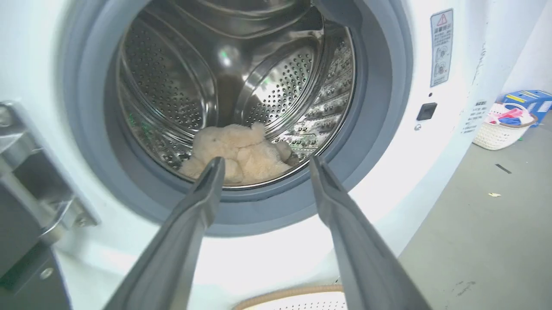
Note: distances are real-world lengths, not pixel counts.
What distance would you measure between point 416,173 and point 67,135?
0.412 meters

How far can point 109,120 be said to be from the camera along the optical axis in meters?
0.185

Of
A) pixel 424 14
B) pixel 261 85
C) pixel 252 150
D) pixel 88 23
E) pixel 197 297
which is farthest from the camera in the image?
pixel 261 85

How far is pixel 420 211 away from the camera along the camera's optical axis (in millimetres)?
367

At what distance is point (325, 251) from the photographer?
361 millimetres

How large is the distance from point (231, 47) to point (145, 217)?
414mm

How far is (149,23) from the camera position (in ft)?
1.420

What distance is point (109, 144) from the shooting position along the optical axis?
183 millimetres

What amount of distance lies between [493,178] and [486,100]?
2.908ft

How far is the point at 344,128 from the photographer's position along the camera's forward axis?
1.045ft

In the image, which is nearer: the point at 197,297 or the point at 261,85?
the point at 197,297

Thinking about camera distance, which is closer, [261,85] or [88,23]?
[88,23]

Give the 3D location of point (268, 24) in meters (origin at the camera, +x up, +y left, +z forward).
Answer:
(0.290, 0.010, 0.481)

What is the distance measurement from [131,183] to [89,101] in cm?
8.8

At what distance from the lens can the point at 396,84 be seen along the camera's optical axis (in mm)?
222

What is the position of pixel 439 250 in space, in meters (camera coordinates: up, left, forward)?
(-0.299, -0.491, 0.597)

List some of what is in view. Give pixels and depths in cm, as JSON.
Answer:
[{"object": "plush laundry", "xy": [241, 150], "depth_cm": 43.6}, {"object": "gasket", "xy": [379, 142], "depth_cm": 26.9}, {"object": "drum", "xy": [276, 81], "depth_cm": 57.6}]

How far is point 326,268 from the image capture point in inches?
15.75
